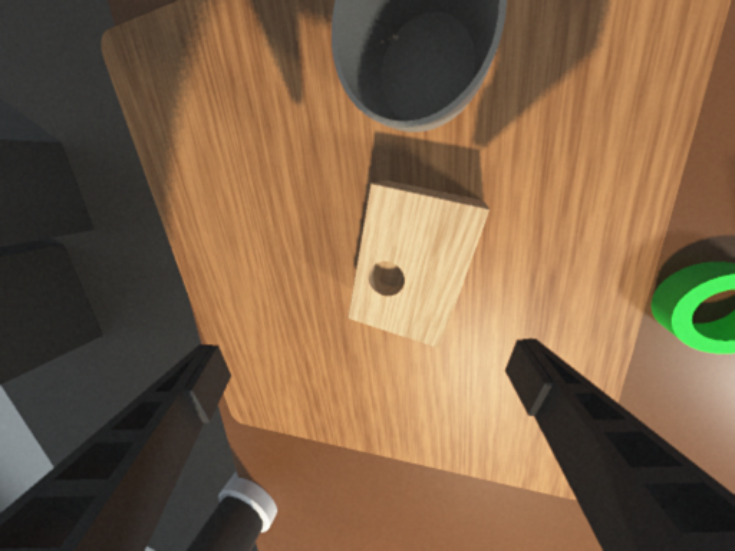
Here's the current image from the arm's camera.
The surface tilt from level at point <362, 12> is 87°.
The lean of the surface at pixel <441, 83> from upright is 90°.
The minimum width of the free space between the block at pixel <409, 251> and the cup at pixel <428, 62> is 3 cm.
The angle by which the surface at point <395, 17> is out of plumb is 11°.
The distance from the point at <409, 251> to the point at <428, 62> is 11 cm.
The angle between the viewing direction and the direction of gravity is 28°.
